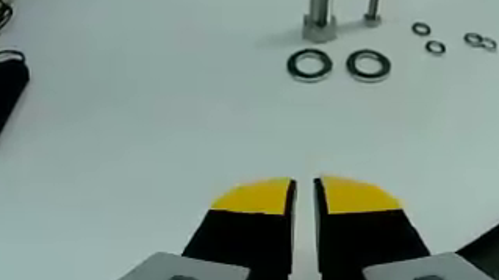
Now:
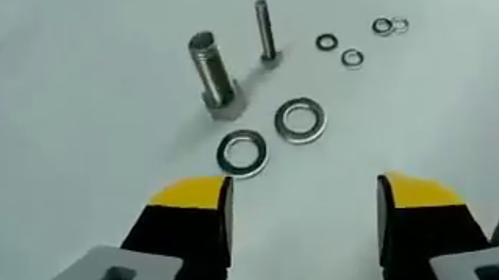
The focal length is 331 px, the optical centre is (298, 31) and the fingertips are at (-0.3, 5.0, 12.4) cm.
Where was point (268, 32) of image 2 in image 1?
out of view
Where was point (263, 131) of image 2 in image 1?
[335, 59]
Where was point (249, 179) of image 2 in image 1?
[306, 83]
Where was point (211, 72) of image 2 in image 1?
out of view
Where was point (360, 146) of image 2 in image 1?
[406, 104]
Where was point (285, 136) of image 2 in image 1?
[351, 71]
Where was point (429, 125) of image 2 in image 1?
[472, 122]
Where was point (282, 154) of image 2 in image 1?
[342, 80]
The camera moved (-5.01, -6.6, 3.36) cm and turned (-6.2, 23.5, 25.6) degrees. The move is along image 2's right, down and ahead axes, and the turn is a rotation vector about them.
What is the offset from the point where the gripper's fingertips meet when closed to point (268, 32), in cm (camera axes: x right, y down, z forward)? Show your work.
Match in image 1: out of view, so can't triangulate
Depth ≈ 24.0 cm
Right of the camera = (x - centre x) · depth / focal length = (268 - 298) · 24.0 / 331 = -2.2 cm
Down from the camera = (y - centre y) · depth / focal length = (32 - 31) · 24.0 / 331 = 0.1 cm
From the fingertips = (right, down, depth) - fingertips = (-2.2, 0.1, 24.0) - (-0.3, 5.0, 12.4) = (-1.9, -4.9, 11.6) cm
Between the fingers? no
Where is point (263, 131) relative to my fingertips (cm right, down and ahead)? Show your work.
Match in image 1: (335, 59)
Lens distortion: small
With the camera's turn undone = (335, 59) rotated by (6.2, -23.5, -25.6) degrees = (201, 36)
Parallax in y = 36 - 131 = -95 px
Pixels from centre = 36 - 31 = 5 px
Depth = (focal length · move down - pixels from centre · move ahead) / parallax = (331 · (-6.6) - 5 · 3.36) / (-95) = (-2184.6 - 16.8) / (-95) = -2201.4 / (-95) = 23.2 cm
Right of the camera ≈ -2.6 cm
Down from the camera ≈ 7.2 cm
From the fingertips = (right, down, depth) - fingertips = (-2.6, 7.2, 23.2) - (-0.3, 5.0, 12.4) = (-2.3, 2.2, 10.8) cm
Between the fingers? no
